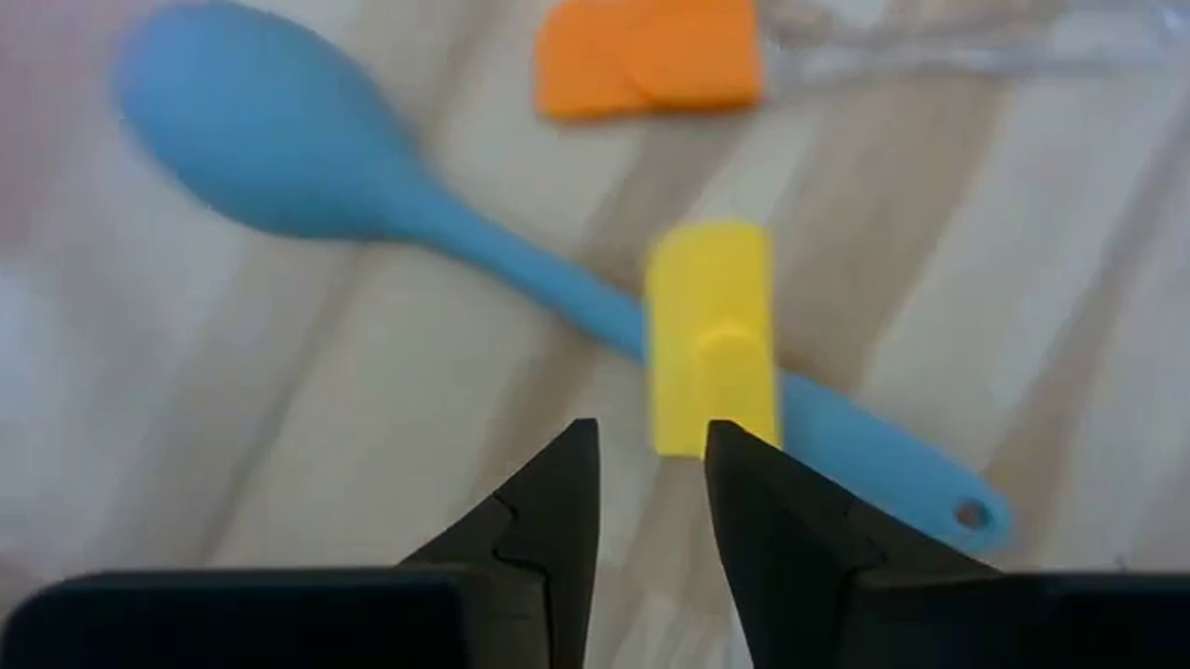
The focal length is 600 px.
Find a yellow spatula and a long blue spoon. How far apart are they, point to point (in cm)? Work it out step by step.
Yellow spatula: at (713, 368), depth ≈ 14.9 cm
Long blue spoon: at (257, 114), depth ≈ 16.0 cm
Offset across the image ≈ 13.7 cm
Depth offset = 16.0 - 14.9 = 1.1 cm
Straight-line distance = √(offset across the image² + depth offset²) = √(13.7² + 1.1²) = 13.7 cm
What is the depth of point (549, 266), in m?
0.16
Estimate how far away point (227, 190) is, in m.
0.16
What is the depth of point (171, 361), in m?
0.17
